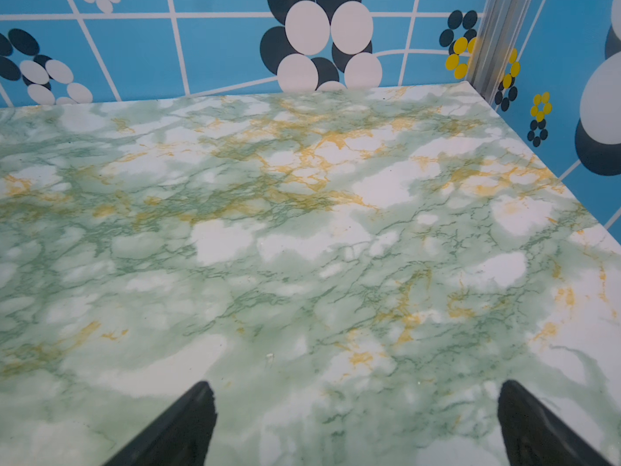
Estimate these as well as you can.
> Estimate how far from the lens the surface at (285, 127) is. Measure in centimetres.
Roughly 32.3 centimetres from the viewpoint.
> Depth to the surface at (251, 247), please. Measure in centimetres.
Roughly 22.1 centimetres.
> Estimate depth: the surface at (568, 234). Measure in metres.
I'd estimate 0.208 metres.
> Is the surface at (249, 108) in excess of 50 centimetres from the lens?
No.
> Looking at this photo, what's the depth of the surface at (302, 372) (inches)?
Approximately 6.4 inches.
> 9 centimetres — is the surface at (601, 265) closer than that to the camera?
No.
